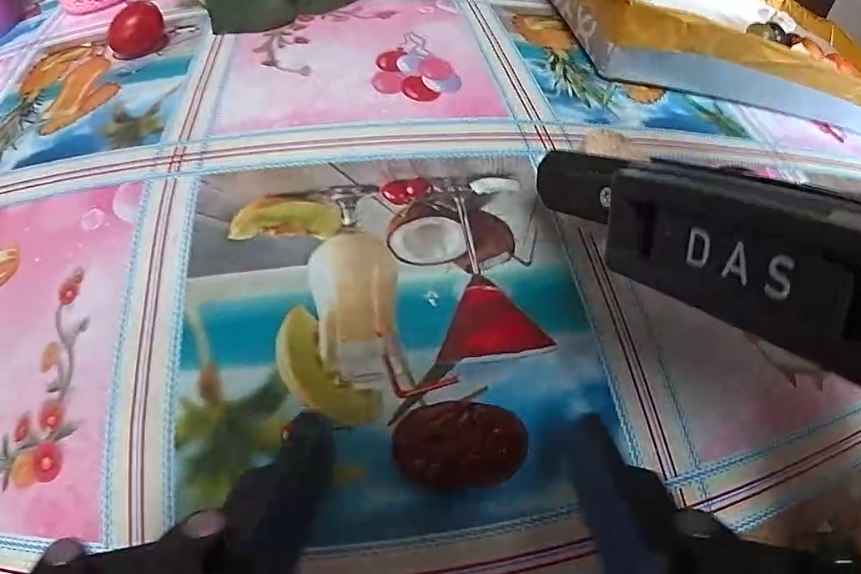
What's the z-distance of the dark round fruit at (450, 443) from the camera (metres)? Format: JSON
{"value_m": 0.128}

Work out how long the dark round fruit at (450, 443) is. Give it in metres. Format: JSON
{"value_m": 0.036}

